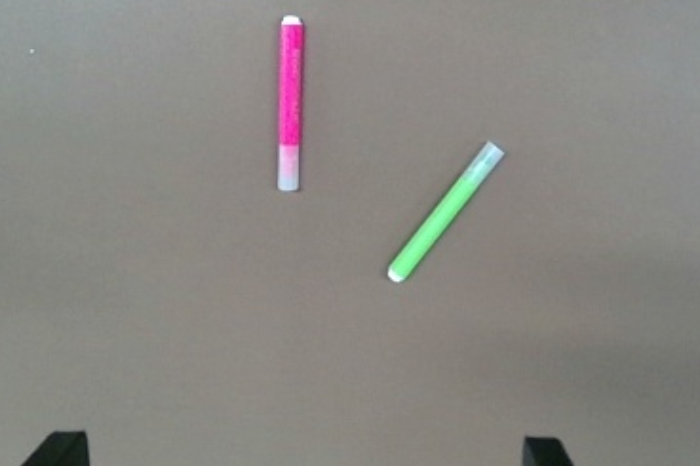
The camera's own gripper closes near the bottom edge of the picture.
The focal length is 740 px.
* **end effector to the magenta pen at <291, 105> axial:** 16.3 inches
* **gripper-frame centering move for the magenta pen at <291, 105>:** left by 1.5 inches; up by 3.0 inches
